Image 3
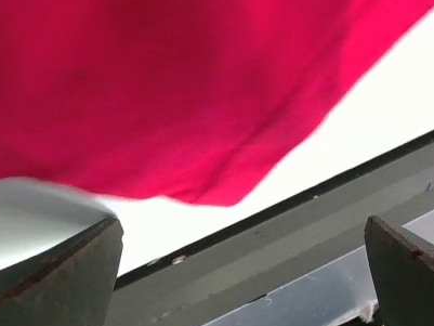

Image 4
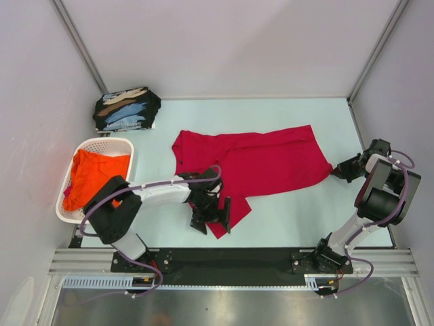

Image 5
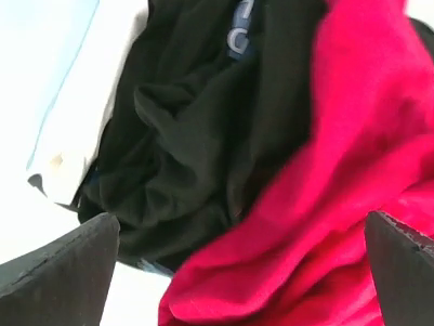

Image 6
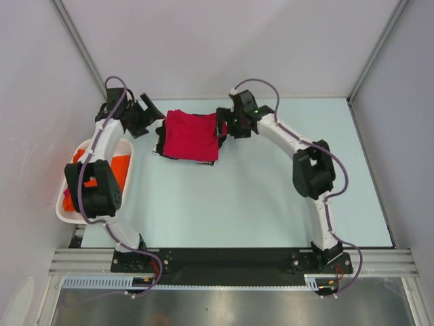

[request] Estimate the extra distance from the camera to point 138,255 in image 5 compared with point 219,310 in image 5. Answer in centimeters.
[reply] 3.5 cm
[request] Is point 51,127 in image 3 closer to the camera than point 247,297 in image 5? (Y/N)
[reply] Y
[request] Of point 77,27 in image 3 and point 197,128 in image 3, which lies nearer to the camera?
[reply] point 77,27 in image 3
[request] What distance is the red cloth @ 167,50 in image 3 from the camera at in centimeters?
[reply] 9.7 cm
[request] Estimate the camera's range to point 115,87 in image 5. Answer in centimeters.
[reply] 22.1 cm
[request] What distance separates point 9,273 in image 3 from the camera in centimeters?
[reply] 9.6 cm
